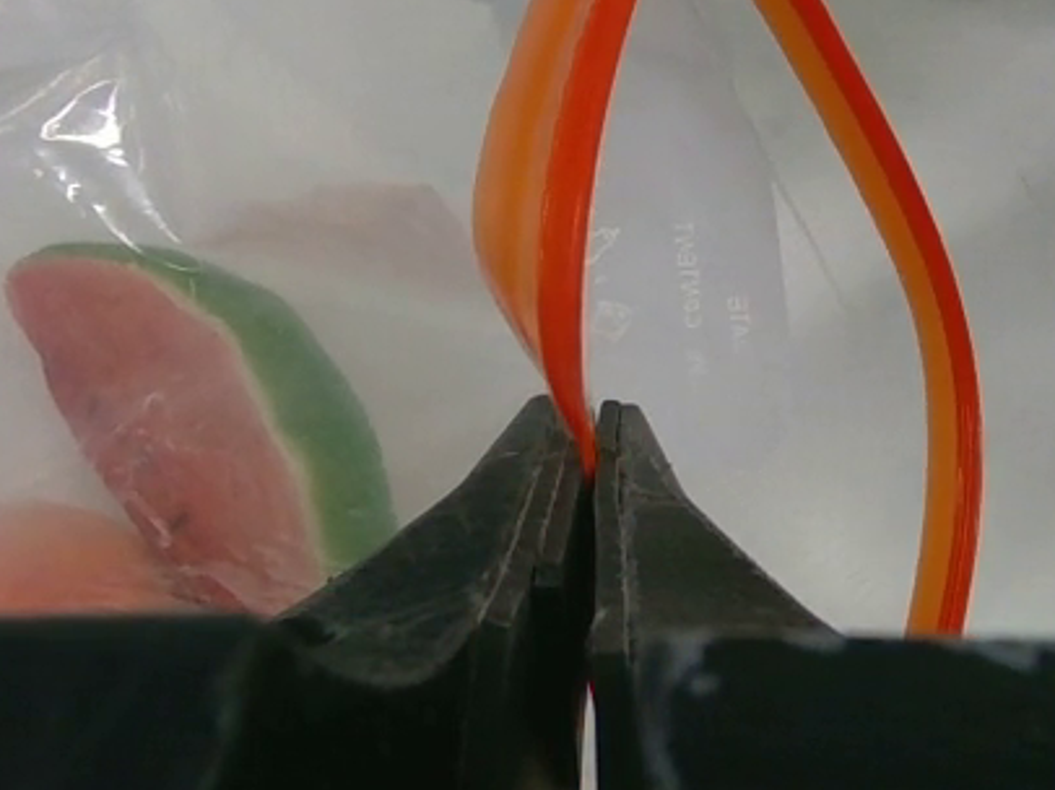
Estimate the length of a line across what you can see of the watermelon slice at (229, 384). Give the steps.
Actual size ~ 7.1 cm
Opposite edges: (99, 471), (311, 330)
Size in pixels = sqrt((311 - 99)**2 + (471 - 330)**2) = 255 px
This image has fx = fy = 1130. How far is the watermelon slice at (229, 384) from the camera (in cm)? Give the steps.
Distance from the camera = focal length * actual size / size in pixels = 1130 * 7.1 / 255 = 31.5 cm
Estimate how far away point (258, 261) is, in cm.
35.4
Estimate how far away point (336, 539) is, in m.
0.317
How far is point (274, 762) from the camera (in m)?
0.038
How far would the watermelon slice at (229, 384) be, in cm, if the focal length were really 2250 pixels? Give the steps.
Distance from the camera = focal length * actual size / size in pixels = 2250 * 7.1 / 255 = 62.6 cm
